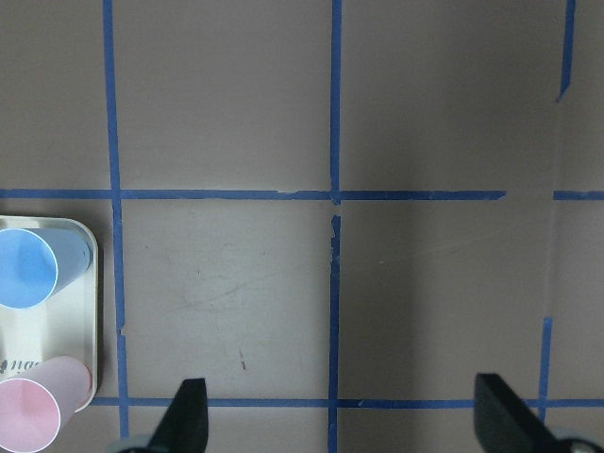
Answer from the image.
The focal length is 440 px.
> For the part of the tray @ (x=61, y=326) to be deleted by the crop, which half of the frame should be trimmed off, left or right?
left
> Which direction, left or right, would the cup travel in this view if relocated farther from the gripper on the same side?
left
> Would the cup mostly fit inside a crop of the image's right half?
no
